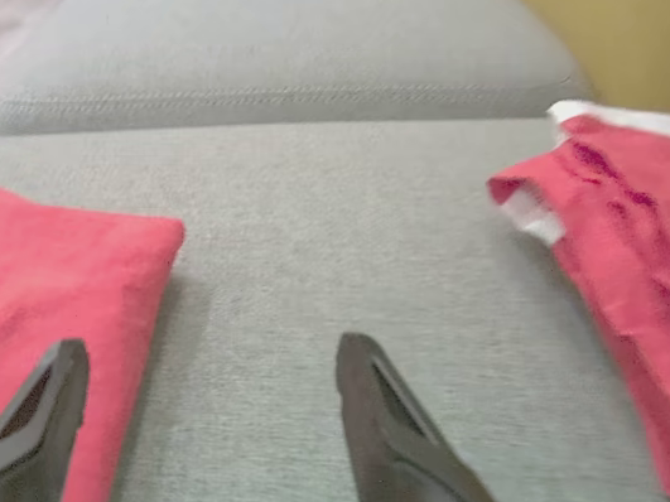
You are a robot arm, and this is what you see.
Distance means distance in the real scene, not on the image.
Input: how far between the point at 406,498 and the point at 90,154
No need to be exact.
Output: They're about 0.31 m apart.
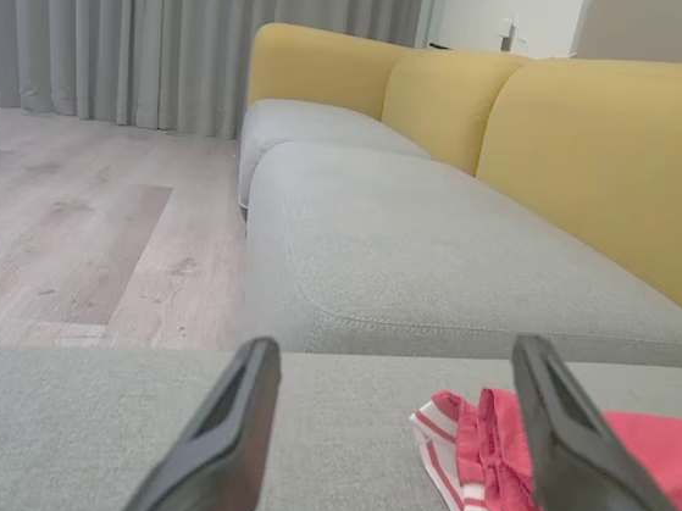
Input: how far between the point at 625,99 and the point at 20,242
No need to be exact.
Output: They're about 1.46 m apart.
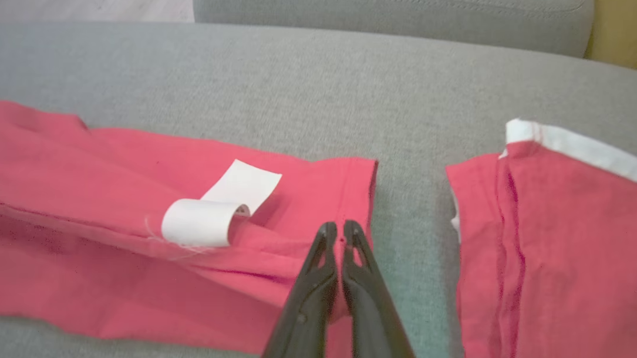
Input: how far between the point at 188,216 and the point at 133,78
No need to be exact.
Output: They're about 0.20 m apart.
